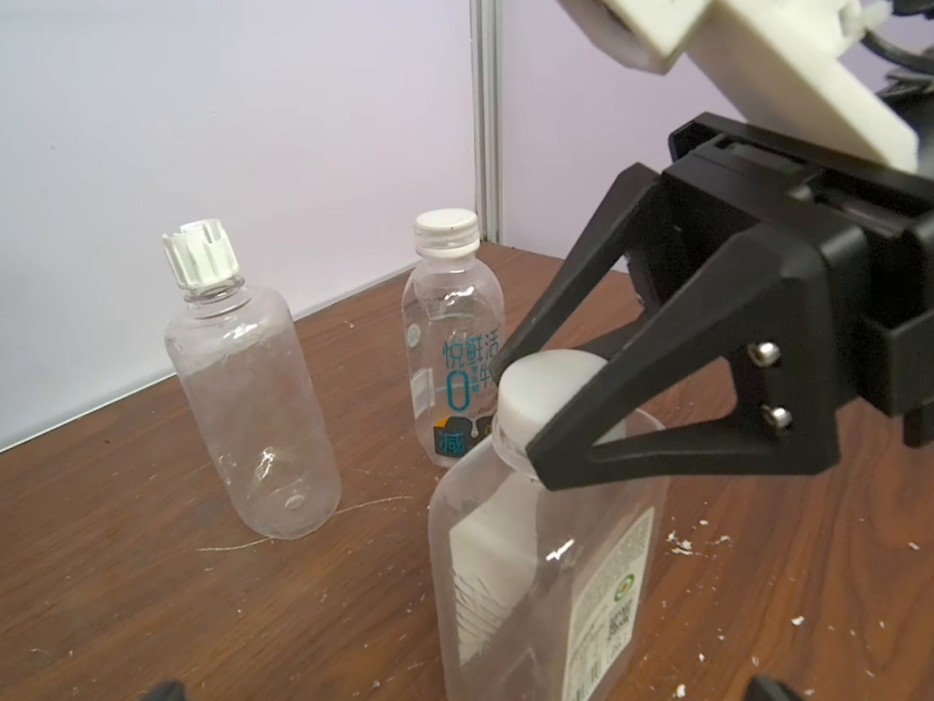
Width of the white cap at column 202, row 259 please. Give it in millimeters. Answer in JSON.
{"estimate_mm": 32}
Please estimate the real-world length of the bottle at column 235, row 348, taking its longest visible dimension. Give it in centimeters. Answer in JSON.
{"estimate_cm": 18.7}
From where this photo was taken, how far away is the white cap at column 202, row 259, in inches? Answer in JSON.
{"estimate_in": 11.3}
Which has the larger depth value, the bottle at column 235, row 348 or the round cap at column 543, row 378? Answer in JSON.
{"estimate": "bottle"}
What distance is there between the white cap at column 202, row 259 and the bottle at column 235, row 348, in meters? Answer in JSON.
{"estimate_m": 0.046}
